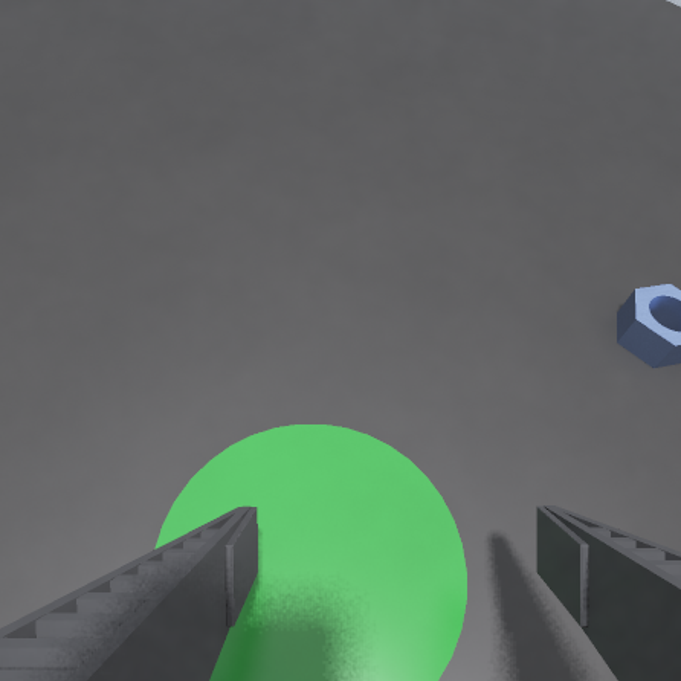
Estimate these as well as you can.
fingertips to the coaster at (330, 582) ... 1.6 inches
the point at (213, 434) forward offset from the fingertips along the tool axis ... 2.3 inches
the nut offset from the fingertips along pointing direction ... 4.3 inches
